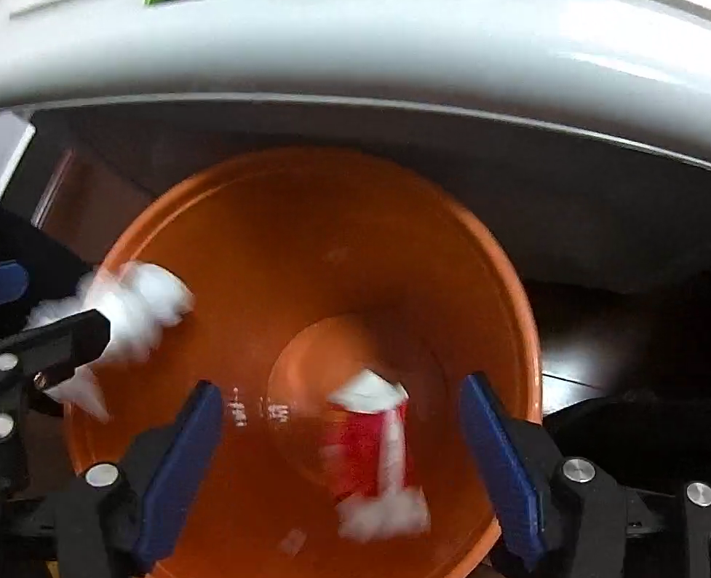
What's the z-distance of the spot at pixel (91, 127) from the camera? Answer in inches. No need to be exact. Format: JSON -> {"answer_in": 10}
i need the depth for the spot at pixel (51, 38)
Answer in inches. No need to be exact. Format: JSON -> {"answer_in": 6}
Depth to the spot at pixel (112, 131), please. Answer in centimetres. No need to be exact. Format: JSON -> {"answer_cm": 26}
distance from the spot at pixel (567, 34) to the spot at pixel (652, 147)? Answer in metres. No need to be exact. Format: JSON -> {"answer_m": 0.05}
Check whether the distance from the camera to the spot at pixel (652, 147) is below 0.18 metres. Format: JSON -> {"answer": true}
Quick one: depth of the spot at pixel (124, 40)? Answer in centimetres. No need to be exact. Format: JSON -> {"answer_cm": 15}
